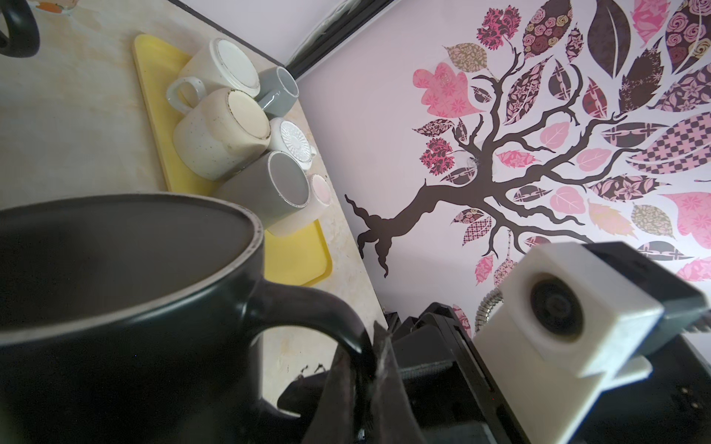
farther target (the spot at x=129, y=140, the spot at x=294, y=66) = spot at x=294, y=66
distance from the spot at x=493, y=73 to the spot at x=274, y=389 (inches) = 27.6
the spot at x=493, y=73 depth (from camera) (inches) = 22.3
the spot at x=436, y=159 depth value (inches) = 25.0
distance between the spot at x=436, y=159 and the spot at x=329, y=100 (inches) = 13.7
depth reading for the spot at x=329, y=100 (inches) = 28.5
